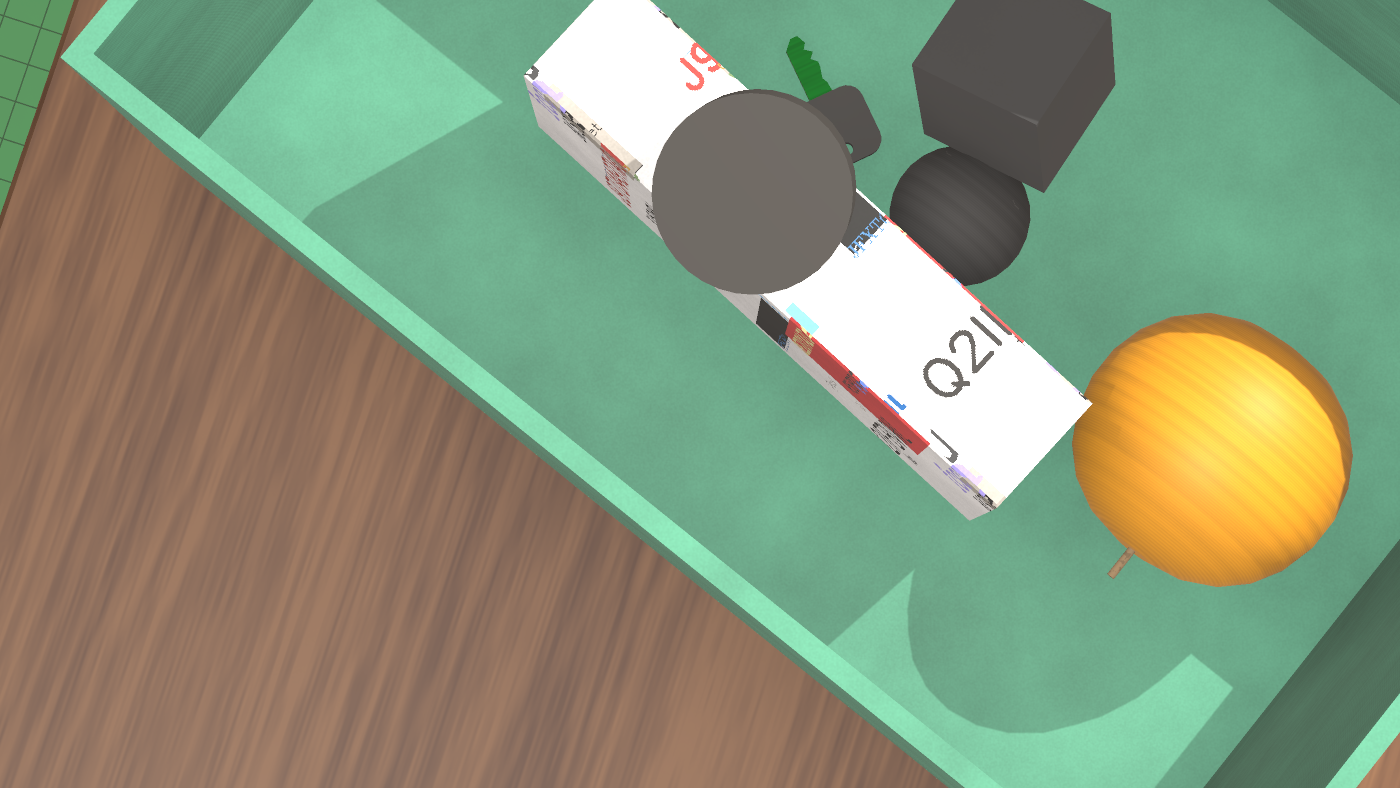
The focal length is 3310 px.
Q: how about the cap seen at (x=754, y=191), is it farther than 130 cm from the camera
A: No
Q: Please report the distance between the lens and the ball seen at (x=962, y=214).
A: 98.5 cm
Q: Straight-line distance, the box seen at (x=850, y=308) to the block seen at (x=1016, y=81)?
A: 8.6 cm
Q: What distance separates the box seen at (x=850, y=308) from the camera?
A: 93.2 cm
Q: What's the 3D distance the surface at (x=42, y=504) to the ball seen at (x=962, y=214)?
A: 29.8 cm
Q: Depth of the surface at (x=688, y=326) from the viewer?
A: 102.5 cm
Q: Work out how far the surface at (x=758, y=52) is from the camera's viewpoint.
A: 103.2 cm
